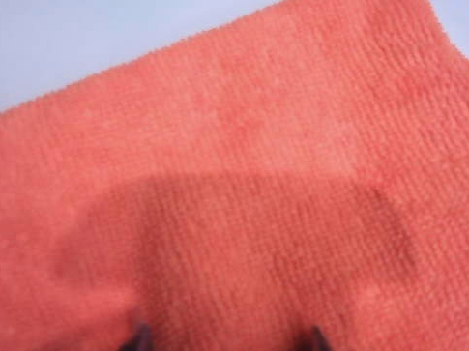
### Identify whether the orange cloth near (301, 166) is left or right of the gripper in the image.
right

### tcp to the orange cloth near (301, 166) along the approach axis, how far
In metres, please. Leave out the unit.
0.04

